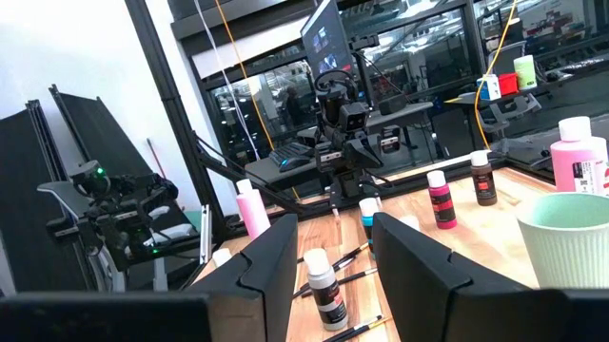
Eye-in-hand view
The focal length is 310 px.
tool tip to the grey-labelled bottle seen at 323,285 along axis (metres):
0.20
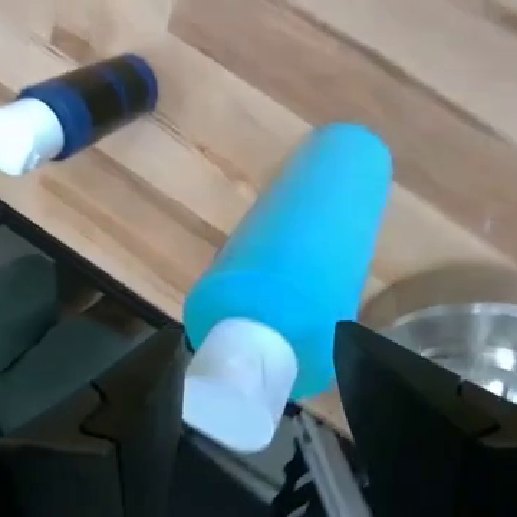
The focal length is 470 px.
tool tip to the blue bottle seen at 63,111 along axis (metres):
0.11
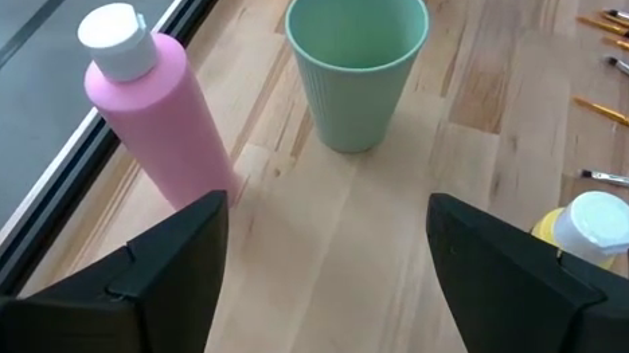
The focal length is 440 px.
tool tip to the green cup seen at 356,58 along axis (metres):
0.23
